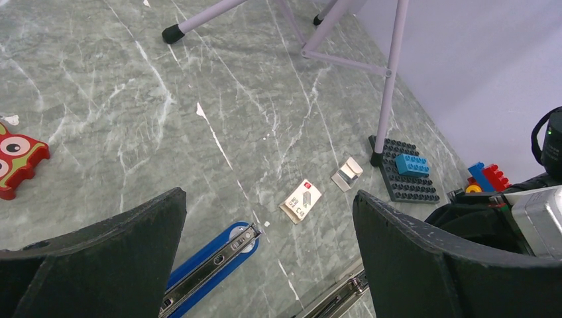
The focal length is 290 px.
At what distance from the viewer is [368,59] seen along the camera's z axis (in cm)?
71.4

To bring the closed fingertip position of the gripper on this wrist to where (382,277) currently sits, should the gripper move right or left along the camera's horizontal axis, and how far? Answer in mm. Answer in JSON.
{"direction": "right", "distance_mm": 44}

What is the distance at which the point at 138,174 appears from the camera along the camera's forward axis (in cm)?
28.4

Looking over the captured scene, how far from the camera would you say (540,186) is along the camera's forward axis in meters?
0.277

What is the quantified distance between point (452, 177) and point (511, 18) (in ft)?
1.165

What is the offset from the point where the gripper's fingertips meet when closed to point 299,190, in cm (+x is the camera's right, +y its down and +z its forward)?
(3.0, 1.9, 20.8)

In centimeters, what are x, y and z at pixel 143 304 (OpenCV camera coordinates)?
(-5.0, 5.2, 10.3)

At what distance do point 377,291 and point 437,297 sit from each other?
0.045 metres

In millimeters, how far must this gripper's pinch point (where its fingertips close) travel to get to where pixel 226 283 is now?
167

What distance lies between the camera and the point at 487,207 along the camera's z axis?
271 mm

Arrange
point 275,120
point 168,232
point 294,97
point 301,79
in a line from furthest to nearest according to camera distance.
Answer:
point 301,79, point 294,97, point 275,120, point 168,232

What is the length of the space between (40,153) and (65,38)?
0.518 feet

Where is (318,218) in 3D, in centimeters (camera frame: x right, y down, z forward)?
(5.0, 7.5, 37.3)

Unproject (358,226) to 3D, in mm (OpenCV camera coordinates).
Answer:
(38, 32, 139)

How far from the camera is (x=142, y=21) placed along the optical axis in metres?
0.389

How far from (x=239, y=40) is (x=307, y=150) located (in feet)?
0.726

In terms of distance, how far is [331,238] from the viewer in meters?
0.368

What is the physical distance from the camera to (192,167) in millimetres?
318

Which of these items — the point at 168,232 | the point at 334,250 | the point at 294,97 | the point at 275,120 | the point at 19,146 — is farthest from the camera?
the point at 294,97

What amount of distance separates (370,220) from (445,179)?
579 mm

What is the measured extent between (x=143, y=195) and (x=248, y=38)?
337 millimetres

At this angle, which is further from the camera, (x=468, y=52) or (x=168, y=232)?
(x=468, y=52)

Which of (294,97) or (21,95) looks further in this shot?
(294,97)

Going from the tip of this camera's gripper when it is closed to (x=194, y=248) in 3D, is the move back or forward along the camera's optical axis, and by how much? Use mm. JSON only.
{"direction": "forward", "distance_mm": 126}

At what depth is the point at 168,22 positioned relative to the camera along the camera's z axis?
1.352ft

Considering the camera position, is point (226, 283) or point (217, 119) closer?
point (226, 283)

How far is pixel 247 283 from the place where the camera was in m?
0.285
